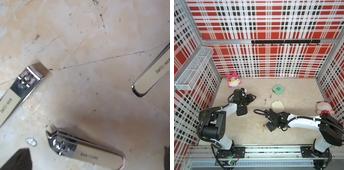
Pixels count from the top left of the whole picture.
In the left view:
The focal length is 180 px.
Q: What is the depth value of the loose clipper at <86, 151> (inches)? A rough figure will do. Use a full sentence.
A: From the look of it, the loose clipper at <86, 151> is 5 in from the camera.
